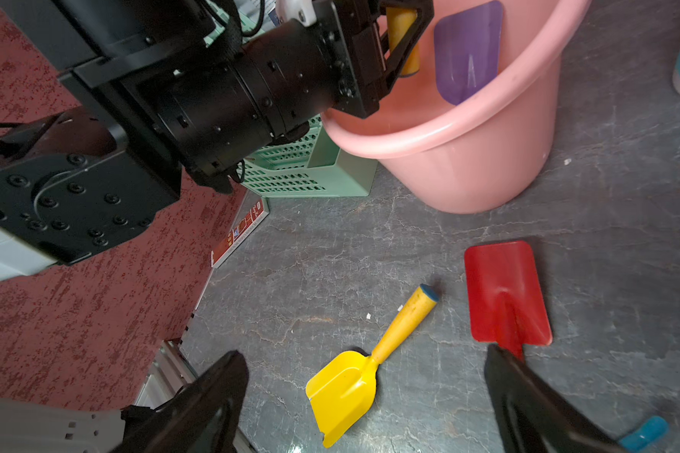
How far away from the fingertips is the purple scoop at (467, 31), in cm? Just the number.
30
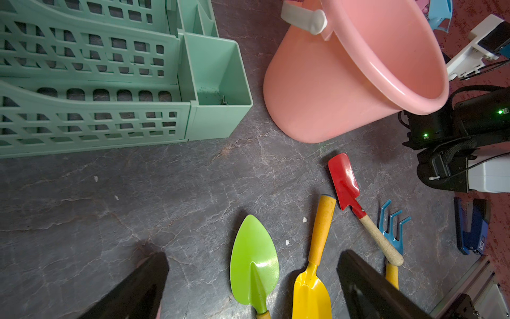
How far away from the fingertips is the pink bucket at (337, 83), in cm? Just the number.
18
